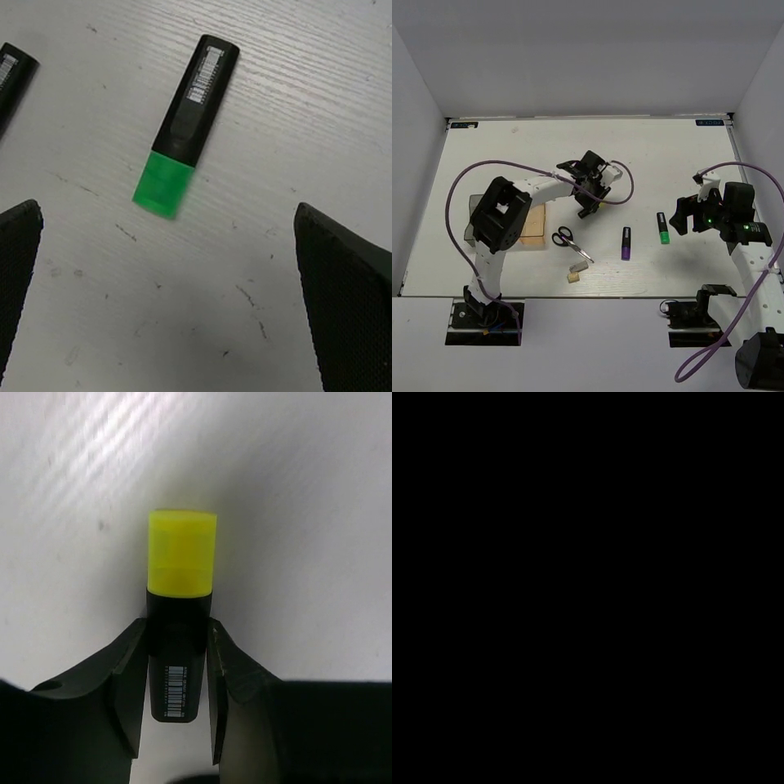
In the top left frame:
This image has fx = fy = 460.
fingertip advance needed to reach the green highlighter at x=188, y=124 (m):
0.10
